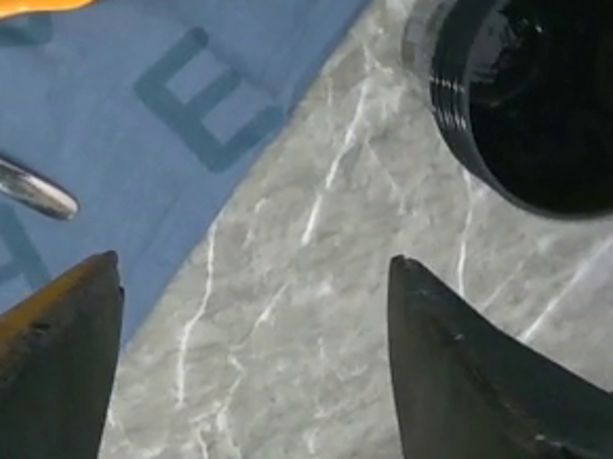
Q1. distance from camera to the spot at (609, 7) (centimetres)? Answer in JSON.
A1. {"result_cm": 29.5}

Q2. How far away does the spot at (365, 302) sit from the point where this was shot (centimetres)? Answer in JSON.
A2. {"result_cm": 41.2}

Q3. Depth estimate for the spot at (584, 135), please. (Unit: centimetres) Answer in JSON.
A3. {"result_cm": 31.2}

